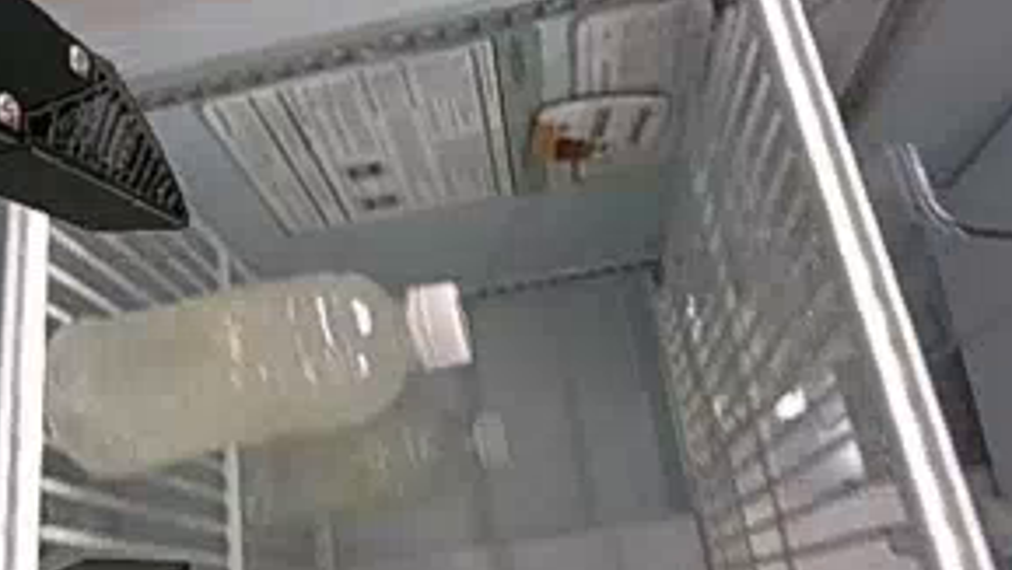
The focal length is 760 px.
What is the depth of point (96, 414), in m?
0.27
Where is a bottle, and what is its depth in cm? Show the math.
Pixel: (257, 365)
Endpoints: (50, 410), (464, 320)
Size in pixels = sqrt((464 - 50)^2 + (410 - 320)^2) = 424 px
Physical size ≈ 15.4 cm
Distance = focal length * physical size / size in pixels = 760 * 15.4 / 424 = 27.6 cm
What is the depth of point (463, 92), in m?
0.37
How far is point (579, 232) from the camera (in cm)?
51.8
